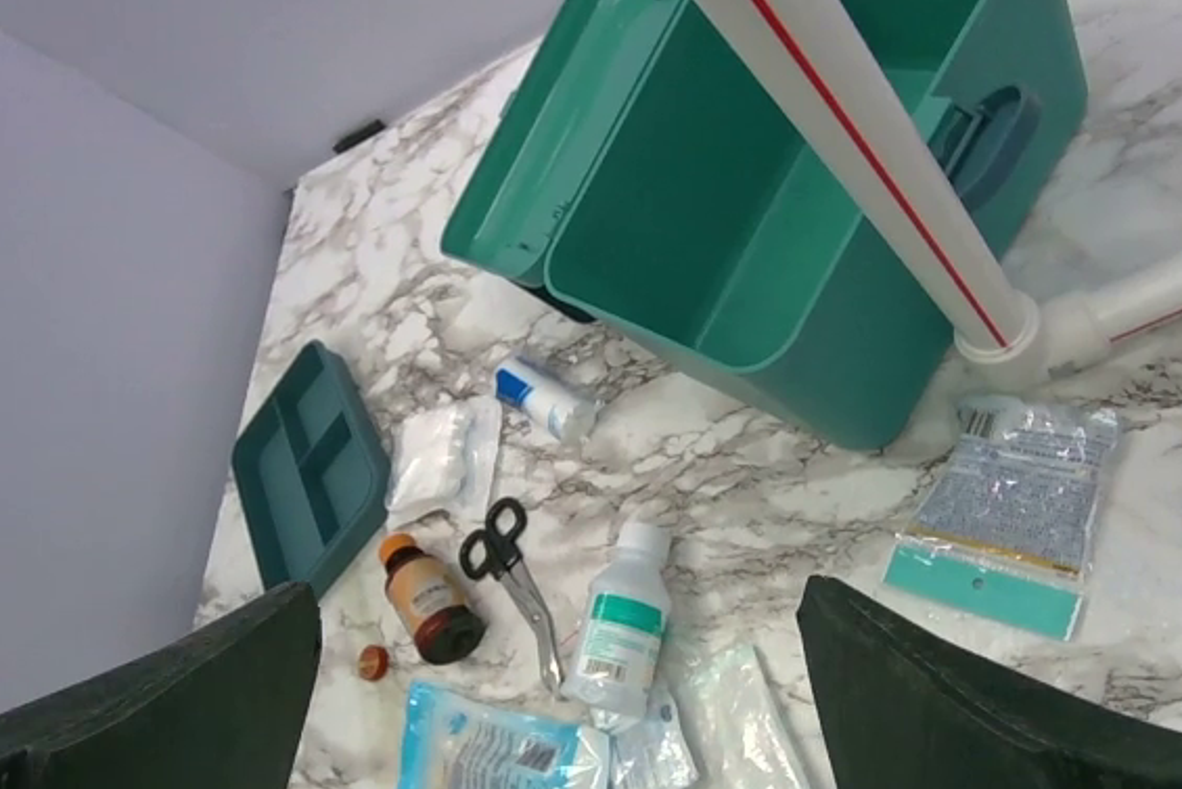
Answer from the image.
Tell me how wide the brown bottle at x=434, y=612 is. 39 millimeters
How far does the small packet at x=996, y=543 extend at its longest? 94 millimeters
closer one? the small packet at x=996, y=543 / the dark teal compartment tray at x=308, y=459 the small packet
